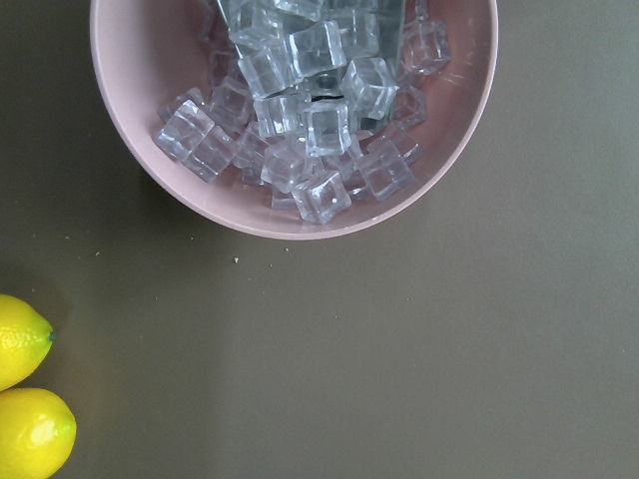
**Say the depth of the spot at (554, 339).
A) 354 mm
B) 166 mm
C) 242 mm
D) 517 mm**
A)

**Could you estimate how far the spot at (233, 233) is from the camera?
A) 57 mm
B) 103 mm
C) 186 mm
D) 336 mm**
D)

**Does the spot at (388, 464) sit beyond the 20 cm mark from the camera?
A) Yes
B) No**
A)

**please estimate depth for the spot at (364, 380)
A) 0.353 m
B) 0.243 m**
A)

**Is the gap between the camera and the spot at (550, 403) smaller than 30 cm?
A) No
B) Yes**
A)

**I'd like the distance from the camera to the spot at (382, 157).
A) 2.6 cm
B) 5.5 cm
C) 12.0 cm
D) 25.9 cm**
D)

